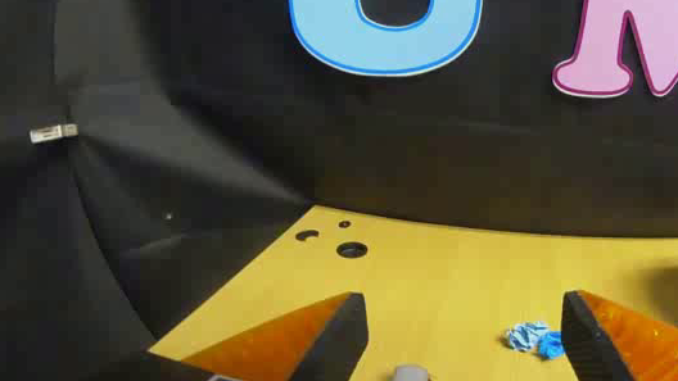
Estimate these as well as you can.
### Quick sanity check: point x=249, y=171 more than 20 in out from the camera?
yes

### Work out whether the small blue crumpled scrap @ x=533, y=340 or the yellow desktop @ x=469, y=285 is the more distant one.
the yellow desktop

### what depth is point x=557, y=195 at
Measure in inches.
23.1 in

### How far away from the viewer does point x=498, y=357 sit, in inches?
17.2 in

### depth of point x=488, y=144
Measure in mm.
577 mm

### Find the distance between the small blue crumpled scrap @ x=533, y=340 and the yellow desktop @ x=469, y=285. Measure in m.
0.161 m

